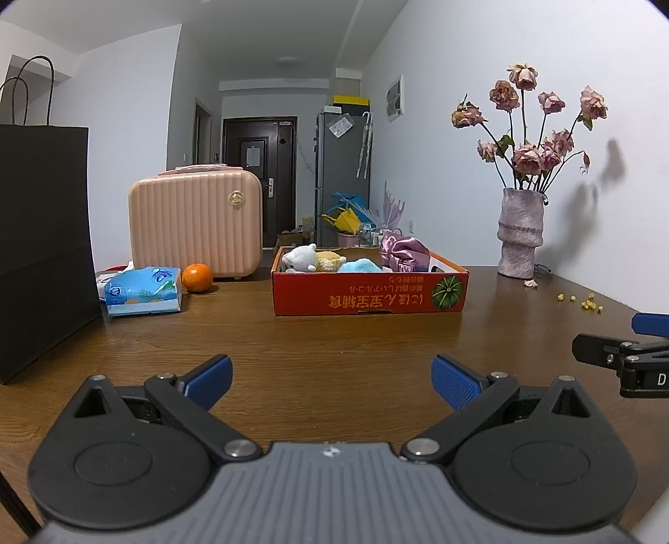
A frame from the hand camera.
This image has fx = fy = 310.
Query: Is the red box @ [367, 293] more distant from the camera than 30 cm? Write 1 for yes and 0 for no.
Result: 1
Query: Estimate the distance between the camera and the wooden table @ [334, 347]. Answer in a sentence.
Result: The wooden table @ [334, 347] is at a depth of 40.0 cm.
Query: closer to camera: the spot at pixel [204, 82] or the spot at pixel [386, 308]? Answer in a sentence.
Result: From the camera's viewpoint, the closer of the spot at pixel [204, 82] and the spot at pixel [386, 308] is the spot at pixel [386, 308].
